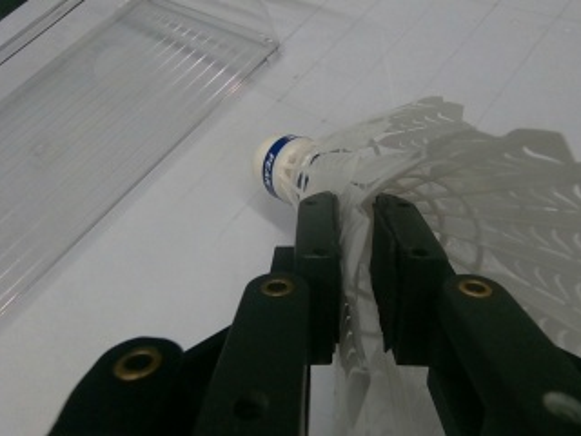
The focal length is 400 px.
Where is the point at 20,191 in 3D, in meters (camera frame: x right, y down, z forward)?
(-0.142, -0.014, 0.219)

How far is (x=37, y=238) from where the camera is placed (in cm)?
19.7

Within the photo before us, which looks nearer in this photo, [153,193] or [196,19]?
[153,193]

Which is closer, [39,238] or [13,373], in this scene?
[13,373]

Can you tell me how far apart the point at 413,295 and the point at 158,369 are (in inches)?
1.86

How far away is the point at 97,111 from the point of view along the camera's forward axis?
23.7 cm

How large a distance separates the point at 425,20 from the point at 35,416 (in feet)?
0.796

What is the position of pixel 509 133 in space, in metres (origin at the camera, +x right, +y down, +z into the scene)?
(0.085, -0.033, 0.146)

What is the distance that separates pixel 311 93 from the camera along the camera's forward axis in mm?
194

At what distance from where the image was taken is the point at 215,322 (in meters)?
0.147

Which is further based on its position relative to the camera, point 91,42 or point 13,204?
point 91,42

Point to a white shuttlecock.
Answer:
(320,171)

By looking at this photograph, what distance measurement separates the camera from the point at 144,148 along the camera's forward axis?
0.209m

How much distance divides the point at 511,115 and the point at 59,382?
0.673 feet

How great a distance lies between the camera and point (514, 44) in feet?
0.566

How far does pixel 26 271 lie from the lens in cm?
18.8

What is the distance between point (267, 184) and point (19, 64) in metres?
0.249

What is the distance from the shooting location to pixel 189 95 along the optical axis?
0.220 meters
